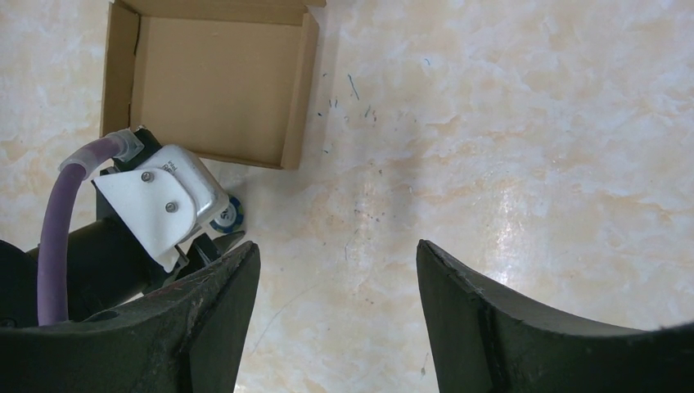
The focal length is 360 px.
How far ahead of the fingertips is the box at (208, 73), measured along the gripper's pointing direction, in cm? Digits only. 23.7
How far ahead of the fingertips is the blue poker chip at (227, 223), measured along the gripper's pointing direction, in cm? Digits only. 12.5
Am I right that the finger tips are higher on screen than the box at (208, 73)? no
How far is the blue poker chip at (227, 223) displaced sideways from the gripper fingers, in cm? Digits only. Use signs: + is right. -11.2
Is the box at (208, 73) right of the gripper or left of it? left
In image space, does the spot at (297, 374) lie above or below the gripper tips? below
